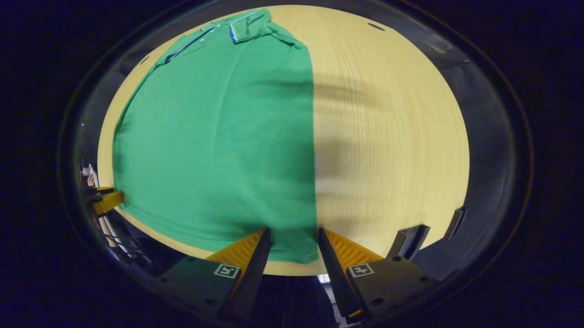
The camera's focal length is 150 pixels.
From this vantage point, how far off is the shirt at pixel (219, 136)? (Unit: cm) It's 12.7 cm away.
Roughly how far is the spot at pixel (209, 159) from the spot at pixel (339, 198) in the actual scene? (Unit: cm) The distance is about 13.3 cm.
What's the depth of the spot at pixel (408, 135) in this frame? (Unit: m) It's about 0.130 m away.
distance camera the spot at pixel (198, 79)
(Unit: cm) About 12.5 cm from the camera.
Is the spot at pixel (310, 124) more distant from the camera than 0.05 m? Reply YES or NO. YES.
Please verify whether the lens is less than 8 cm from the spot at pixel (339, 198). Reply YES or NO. NO.
